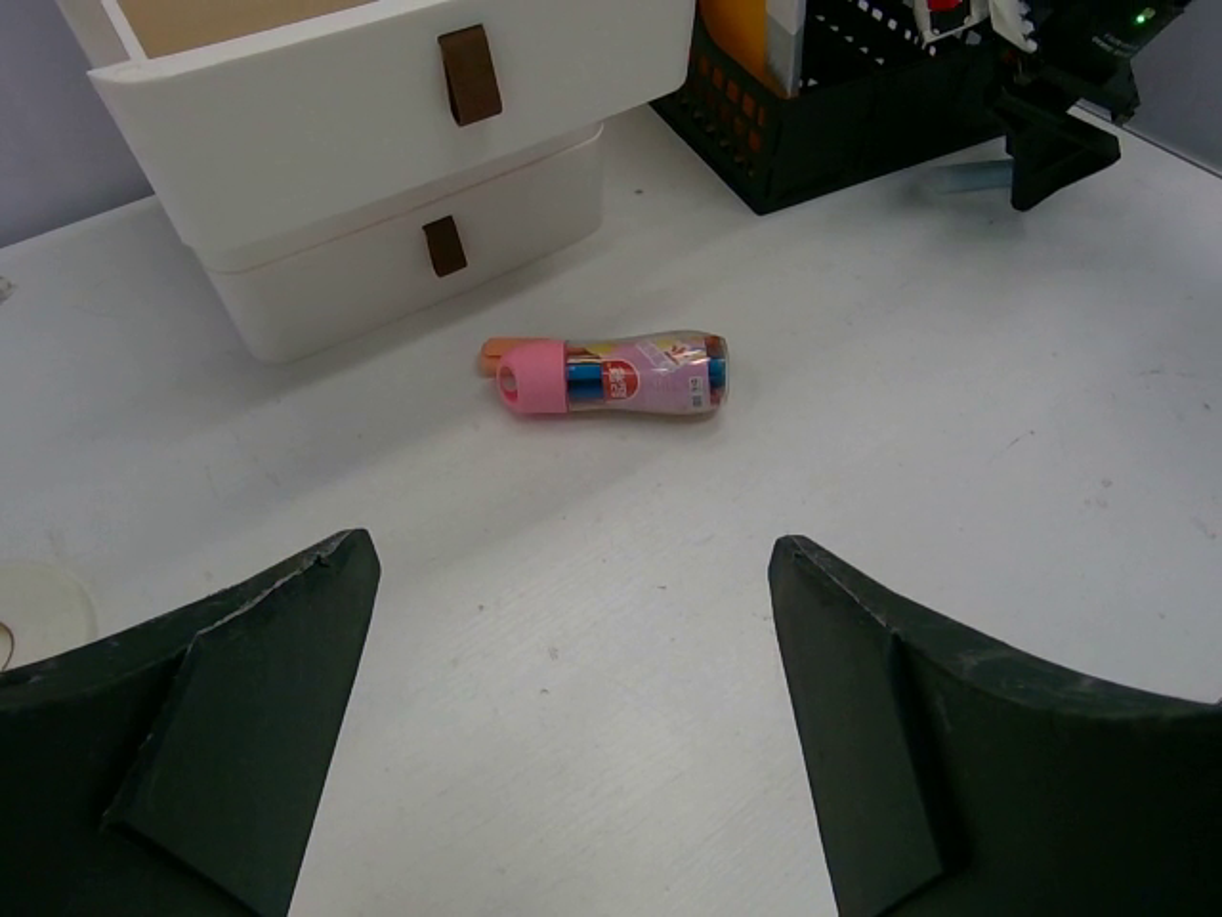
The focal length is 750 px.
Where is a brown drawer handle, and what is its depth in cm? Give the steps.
Location: (468, 65)
Edge pixels: (447, 80), (493, 70)
Span in the image = sqrt((493 - 447)**2 + (80 - 70)**2) = 47 px
Real span ~ 2.0 cm
Distance = focal length * real span / span in the image = 750 * 2.0 / 47 = 31.9 cm
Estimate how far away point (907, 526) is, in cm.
41.4
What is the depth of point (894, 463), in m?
0.438
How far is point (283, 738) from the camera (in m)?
0.109
